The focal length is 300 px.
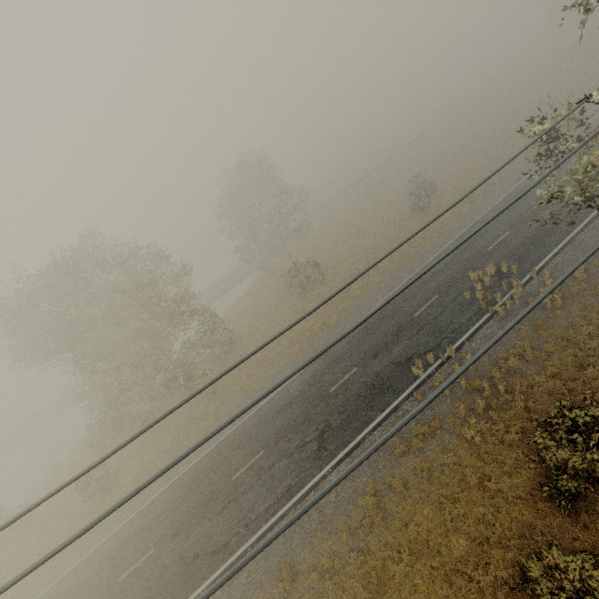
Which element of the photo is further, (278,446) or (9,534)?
(9,534)

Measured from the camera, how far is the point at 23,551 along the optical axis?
21703 millimetres

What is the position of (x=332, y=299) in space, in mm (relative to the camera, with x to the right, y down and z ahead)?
(2978, 42, 26844)

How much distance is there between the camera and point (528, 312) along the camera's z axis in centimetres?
359

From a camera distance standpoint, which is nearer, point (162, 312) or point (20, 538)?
point (162, 312)

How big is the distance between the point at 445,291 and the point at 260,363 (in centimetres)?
1533

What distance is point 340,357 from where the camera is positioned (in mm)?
20266

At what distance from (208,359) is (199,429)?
8.49 meters

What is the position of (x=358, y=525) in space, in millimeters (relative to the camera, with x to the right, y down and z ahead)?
(2437, 9269, 12281)

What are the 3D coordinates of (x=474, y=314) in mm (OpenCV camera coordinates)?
(10135, 842, 17391)

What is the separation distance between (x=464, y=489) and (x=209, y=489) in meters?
13.4

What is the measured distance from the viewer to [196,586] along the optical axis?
13.6m

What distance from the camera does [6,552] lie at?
894 inches

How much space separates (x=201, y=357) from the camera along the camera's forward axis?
25.5 m

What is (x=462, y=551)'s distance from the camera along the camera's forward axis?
32.9 feet

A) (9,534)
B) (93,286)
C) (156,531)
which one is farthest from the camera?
(9,534)

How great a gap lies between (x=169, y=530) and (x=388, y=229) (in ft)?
99.5

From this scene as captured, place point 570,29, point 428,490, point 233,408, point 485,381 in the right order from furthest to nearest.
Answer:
point 570,29 > point 233,408 > point 485,381 > point 428,490

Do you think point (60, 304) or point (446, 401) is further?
point (60, 304)

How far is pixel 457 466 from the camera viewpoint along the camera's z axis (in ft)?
39.5

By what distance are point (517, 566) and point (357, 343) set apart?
12999 mm

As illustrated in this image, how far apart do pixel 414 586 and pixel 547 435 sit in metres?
6.77
